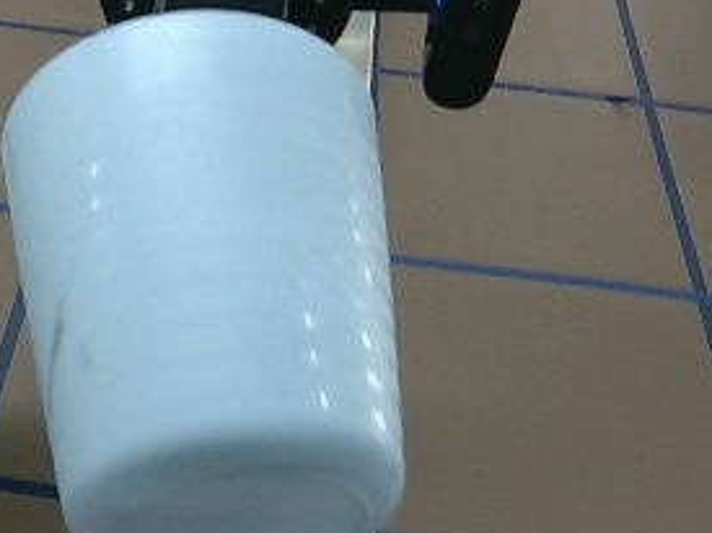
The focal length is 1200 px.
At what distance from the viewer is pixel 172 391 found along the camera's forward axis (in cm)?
19.7

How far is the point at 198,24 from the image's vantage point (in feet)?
0.775

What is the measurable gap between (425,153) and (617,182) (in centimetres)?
15.1

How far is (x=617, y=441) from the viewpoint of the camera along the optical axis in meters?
0.797

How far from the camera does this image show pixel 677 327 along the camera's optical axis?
2.894ft

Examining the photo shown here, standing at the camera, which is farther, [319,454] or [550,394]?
[550,394]

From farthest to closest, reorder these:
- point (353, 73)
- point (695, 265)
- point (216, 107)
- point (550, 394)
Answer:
point (695, 265), point (550, 394), point (353, 73), point (216, 107)

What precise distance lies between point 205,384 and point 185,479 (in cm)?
1.6

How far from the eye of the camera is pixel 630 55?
1137 millimetres

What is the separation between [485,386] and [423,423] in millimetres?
56

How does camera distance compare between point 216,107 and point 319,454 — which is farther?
point 216,107

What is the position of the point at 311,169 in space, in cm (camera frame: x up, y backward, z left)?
(1.8, -22.8, 0.8)

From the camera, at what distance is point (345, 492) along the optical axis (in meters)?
0.208

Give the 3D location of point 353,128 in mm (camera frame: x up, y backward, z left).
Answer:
(28, -246, 1)

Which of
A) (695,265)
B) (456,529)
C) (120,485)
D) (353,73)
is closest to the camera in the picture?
(120,485)

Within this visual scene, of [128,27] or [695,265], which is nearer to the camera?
[128,27]

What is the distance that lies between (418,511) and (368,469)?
1.769 feet

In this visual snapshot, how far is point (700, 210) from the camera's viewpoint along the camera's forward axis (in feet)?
3.226

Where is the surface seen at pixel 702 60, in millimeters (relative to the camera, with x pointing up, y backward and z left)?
(188, -1144, -312)

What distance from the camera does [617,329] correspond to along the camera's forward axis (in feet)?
2.857

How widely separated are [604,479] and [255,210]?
596mm

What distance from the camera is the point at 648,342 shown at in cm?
86.5
